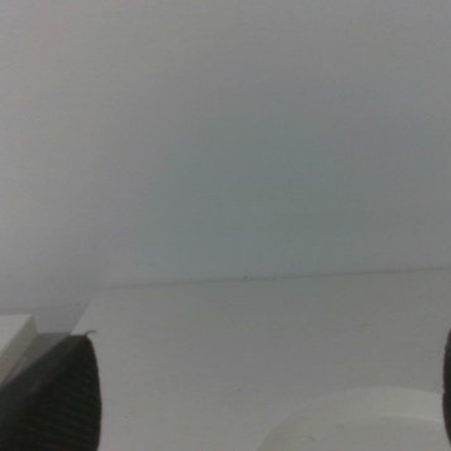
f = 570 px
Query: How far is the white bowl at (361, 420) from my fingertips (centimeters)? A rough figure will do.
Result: around 31 cm
